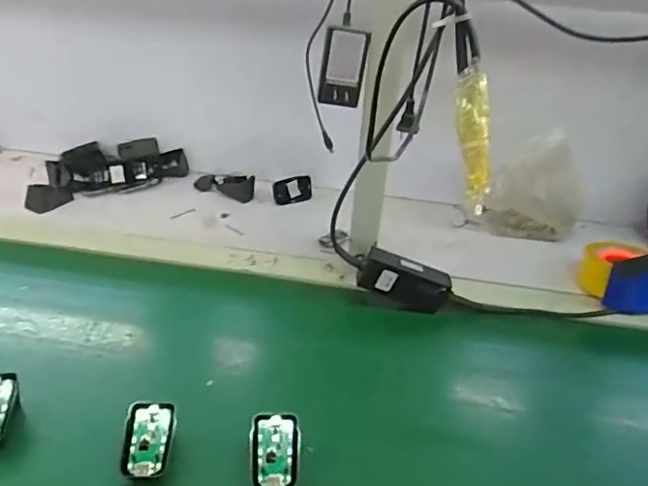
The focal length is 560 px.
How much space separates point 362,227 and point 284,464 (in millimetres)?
318

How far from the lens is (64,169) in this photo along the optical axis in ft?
3.028

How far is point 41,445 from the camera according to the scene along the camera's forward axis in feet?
1.817

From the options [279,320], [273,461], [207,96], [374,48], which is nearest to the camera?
[273,461]

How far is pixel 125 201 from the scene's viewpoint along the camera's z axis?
91.8cm

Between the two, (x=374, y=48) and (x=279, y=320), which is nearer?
(x=374, y=48)

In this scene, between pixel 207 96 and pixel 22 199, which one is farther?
pixel 207 96

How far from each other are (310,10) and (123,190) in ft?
1.408

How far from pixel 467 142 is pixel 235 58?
75.5 centimetres

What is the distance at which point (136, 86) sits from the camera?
105.8cm

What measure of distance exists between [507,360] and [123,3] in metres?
0.865

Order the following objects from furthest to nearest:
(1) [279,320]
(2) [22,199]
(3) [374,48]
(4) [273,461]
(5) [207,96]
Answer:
(5) [207,96] > (2) [22,199] > (1) [279,320] > (3) [374,48] > (4) [273,461]

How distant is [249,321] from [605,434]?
0.529 meters

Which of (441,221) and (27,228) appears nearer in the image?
(27,228)

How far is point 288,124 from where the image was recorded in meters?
0.954

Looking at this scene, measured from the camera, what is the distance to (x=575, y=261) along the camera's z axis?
84.0cm

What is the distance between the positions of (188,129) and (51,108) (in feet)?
0.945

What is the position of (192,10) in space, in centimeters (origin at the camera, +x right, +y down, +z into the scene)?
(-22.2, -39.3, 94.0)

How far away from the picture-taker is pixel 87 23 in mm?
1017

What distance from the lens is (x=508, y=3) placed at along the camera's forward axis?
83.4 centimetres

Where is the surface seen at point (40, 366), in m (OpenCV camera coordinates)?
(-0.317, 0.138, 0.622)

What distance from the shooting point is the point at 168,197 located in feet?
3.080

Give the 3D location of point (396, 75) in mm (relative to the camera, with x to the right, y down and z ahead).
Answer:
(82, -189, 625)
